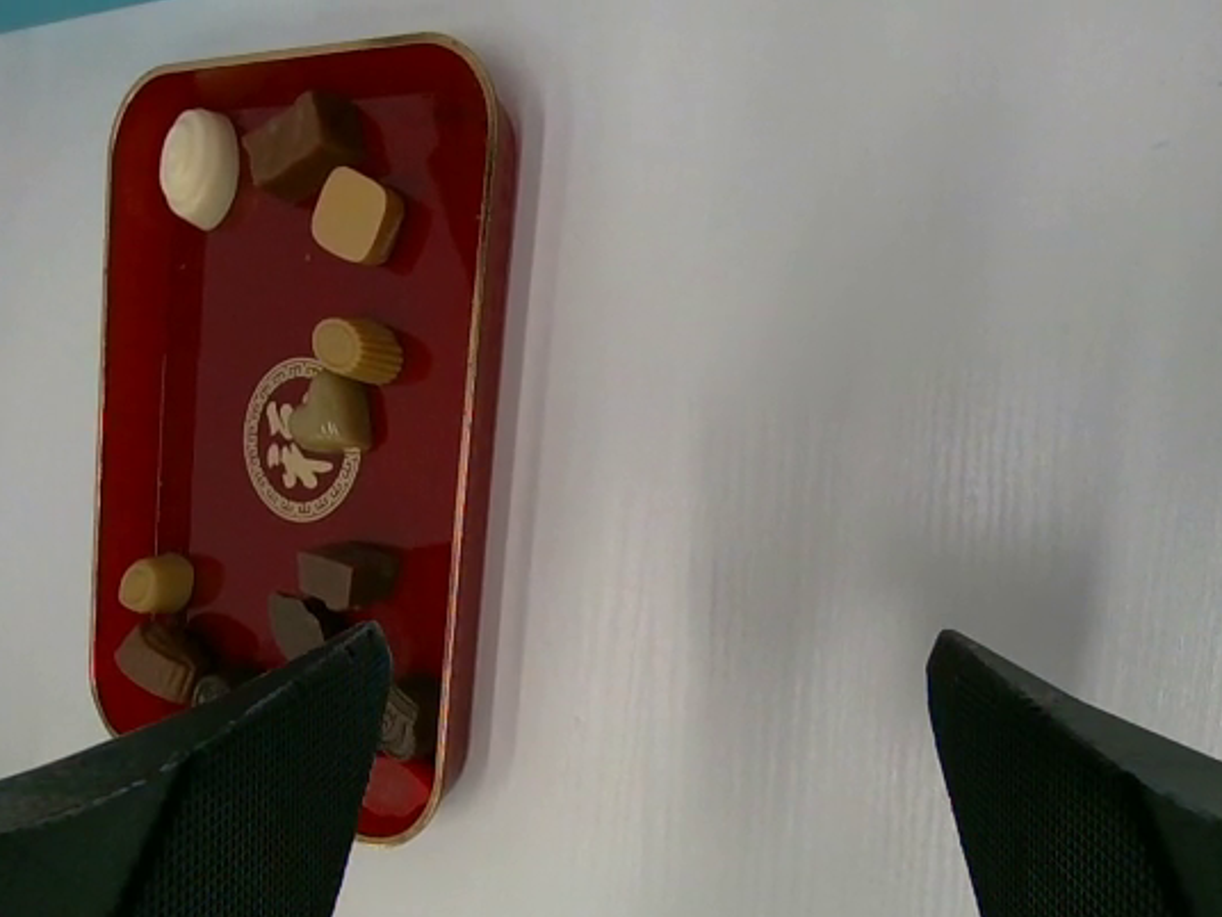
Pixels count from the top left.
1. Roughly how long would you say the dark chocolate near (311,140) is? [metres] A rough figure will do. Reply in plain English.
Roughly 0.04 m.
